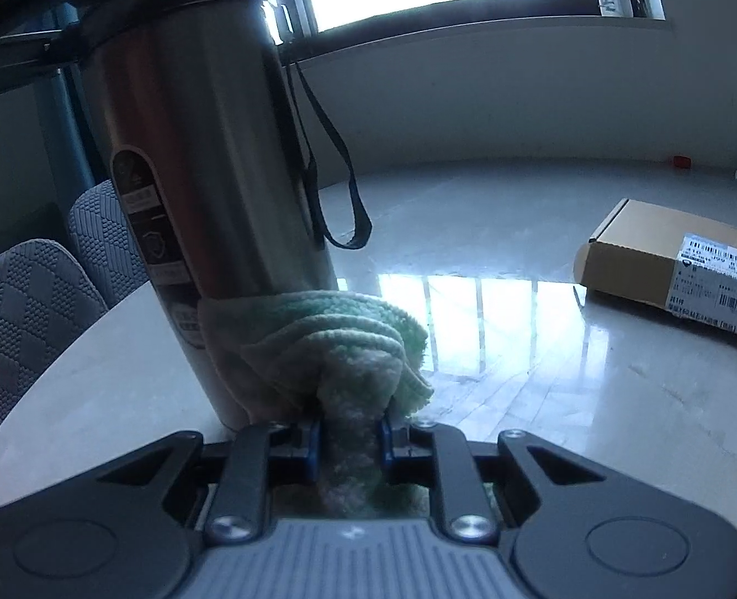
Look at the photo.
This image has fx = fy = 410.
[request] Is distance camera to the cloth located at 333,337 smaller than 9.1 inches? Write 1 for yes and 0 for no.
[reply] 1
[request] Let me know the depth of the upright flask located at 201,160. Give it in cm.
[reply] Around 10.9 centimeters.
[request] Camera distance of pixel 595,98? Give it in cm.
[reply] Depth: 53.4 centimeters.
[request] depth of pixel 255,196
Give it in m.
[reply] 0.119 meters from the camera.
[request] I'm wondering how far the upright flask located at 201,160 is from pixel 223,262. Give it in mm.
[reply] I'd say 32 millimeters.
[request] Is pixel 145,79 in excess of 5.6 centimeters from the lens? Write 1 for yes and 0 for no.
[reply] 1
